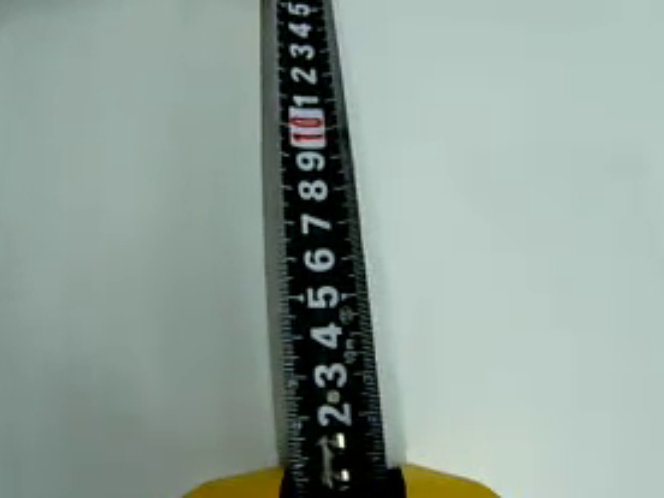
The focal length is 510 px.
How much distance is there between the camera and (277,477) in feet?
0.324

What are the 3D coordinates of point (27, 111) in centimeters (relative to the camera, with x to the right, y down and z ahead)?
(-11.9, -5.1, 16.7)

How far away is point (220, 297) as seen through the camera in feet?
0.480

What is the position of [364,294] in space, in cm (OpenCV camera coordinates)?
(0.8, 1.1, 12.5)

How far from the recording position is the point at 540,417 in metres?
0.134

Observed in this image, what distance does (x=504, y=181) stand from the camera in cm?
15.3

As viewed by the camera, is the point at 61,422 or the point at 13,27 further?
the point at 13,27

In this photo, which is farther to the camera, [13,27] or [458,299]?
[13,27]

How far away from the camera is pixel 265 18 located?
0.163m

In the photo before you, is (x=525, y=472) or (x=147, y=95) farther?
(x=147, y=95)

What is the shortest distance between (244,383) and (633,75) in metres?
0.177

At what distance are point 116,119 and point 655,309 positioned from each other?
0.635 ft

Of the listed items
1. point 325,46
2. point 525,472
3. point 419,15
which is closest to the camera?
point 525,472

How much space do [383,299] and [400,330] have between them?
1.0cm

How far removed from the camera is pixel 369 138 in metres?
0.159

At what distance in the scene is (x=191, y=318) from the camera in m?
0.145

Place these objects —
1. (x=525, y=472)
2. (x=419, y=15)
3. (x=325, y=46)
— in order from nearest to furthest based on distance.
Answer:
(x=525, y=472) → (x=325, y=46) → (x=419, y=15)

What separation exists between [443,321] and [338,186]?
4.9 centimetres

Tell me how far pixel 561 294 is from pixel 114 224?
0.141 meters

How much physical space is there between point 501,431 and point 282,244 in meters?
0.081

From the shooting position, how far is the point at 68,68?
0.565ft

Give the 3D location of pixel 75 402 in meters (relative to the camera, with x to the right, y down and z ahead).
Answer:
(-0.078, 0.048, 0.138)

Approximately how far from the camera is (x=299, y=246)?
127 mm
